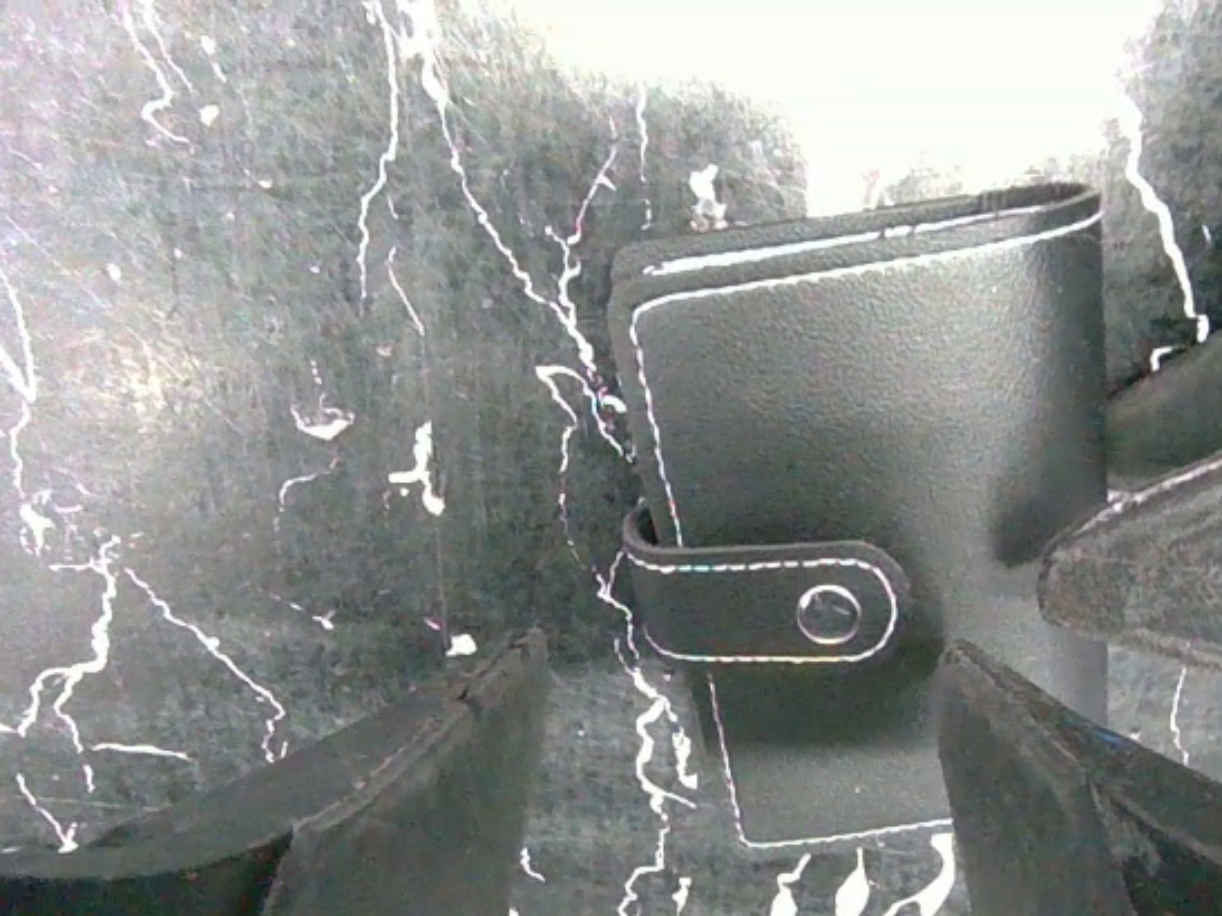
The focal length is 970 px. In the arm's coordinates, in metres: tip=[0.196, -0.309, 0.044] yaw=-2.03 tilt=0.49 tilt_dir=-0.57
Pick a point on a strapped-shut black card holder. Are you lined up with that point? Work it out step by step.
Strapped-shut black card holder: at (863, 351)
Spot straight below the gripper: (735, 653)
Gap right in the image ≈ 0.017 m
Gap up in the image ≈ 0.047 m
Image right, in the arm's axes = (cos(yaw), sin(yaw)) = (cos(-2.03), sin(-2.03)) = (-0.443, -0.896)
Image up, in the arm's axes = (-sin(yaw), cos(yaw)) = (0.896, -0.443)
Move = gap right × image right + gap up × image up = 0.017 × (-0.443, -0.896) + 0.047 × (0.896, -0.443) = (0.035, -0.036) m
Goal = tip + move = (0.196, -0.309) + (0.035, -0.036) = (0.231, -0.345) m
Distance to move = √(0.035² + (-0.036)²) = 0.050 m
Lined up (within 0.02 m)? 0.050 ≥ 0.02, so no
